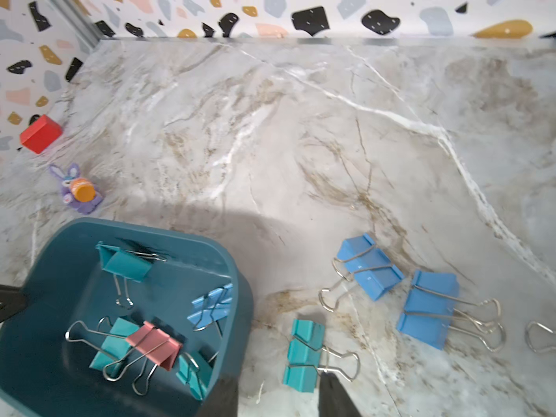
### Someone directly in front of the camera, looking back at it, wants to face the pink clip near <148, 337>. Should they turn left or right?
Right

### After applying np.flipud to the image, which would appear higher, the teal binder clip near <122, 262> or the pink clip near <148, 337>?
The pink clip

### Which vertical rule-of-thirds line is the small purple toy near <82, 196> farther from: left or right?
Right

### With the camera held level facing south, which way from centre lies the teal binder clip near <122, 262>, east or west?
East

